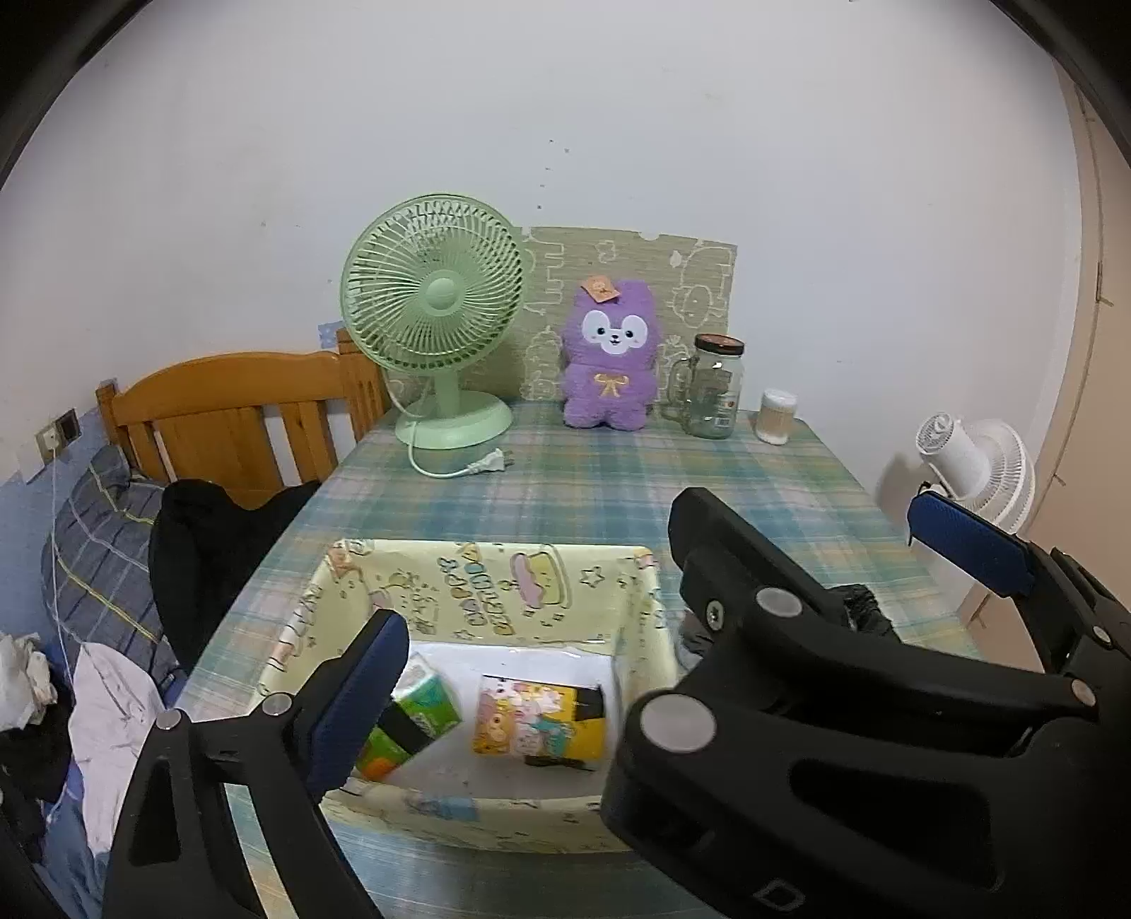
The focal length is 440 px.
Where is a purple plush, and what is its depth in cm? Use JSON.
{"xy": [611, 360], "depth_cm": 57.1}
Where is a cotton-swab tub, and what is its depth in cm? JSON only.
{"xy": [777, 418], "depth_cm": 58.3}
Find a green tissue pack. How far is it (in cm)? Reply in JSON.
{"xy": [418, 707], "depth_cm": 20.6}
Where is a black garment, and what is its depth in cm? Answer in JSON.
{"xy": [206, 558], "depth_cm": 57.6}
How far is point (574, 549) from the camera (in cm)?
25.0
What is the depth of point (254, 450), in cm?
72.9
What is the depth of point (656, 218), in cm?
54.3
